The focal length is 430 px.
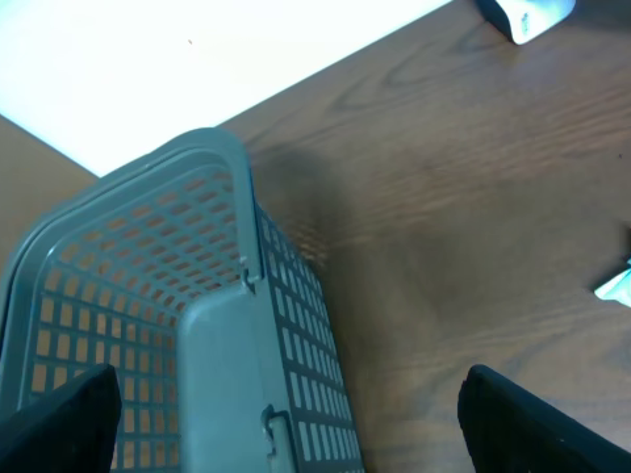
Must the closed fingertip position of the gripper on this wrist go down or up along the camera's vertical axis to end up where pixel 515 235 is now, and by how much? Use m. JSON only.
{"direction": "up", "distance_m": 0.035}

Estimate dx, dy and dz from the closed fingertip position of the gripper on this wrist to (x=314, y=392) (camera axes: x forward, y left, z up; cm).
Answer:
(26.5, -0.7, -9.7)

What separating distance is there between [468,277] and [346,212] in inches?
7.36

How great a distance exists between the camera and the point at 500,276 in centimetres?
50.5

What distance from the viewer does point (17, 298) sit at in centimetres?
40.7

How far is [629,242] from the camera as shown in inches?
18.49

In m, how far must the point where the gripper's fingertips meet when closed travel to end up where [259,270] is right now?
0.21

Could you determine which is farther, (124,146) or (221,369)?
(124,146)

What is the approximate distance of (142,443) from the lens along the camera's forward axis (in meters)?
0.49

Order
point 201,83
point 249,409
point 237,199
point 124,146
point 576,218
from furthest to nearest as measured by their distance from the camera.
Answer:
point 124,146 > point 201,83 > point 249,409 > point 576,218 > point 237,199

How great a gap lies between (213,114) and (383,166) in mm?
361

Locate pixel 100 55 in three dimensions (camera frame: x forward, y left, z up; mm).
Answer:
(652, 341, 287)

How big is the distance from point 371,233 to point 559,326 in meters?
0.24

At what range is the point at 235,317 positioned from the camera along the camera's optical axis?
1.960 feet

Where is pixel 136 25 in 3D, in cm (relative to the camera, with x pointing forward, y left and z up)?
(62.4, 27.1, 31.9)

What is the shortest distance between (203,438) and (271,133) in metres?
0.49

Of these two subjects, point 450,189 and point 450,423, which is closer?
point 450,423

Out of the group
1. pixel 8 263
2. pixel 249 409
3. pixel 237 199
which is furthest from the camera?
pixel 249 409

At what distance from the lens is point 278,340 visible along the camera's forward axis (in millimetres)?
279

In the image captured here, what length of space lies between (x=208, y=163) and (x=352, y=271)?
0.26 m

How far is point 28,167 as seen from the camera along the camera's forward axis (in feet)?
2.31

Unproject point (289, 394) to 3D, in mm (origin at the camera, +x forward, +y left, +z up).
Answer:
(272, 17, -101)

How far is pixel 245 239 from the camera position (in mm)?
313

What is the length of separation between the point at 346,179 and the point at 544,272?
0.931ft

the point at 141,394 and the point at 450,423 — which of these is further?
the point at 141,394

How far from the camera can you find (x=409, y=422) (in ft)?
1.57

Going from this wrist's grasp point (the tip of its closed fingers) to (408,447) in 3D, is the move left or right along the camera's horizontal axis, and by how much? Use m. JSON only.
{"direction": "right", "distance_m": 0.108}
